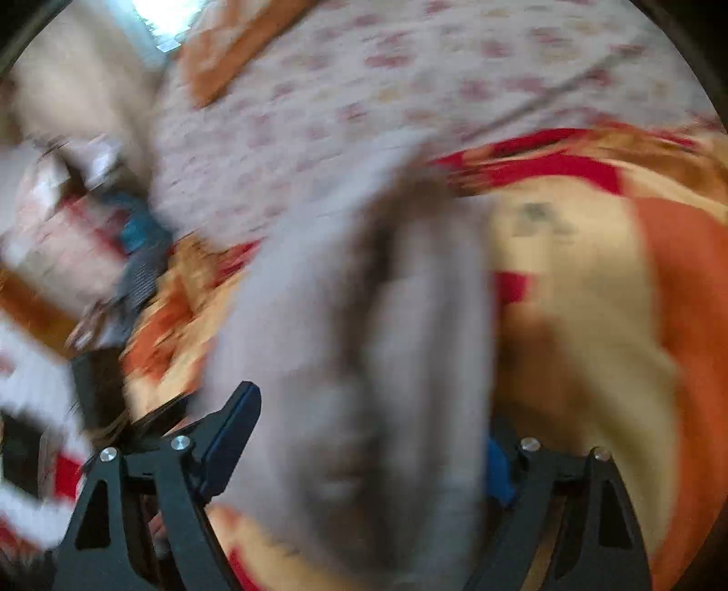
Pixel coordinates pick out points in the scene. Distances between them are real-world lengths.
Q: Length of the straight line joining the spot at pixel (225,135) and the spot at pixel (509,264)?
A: 0.552 m
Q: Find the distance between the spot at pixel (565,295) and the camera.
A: 0.105 m
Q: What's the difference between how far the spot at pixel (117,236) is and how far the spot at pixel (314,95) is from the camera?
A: 0.502 m
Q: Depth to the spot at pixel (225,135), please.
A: 0.433 m
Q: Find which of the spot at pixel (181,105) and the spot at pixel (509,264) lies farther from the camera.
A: The spot at pixel (181,105)
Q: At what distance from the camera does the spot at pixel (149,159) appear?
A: 0.694 m
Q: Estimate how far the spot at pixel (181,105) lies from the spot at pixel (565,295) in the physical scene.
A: 0.735 m
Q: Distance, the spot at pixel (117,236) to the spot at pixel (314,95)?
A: 1.031 m
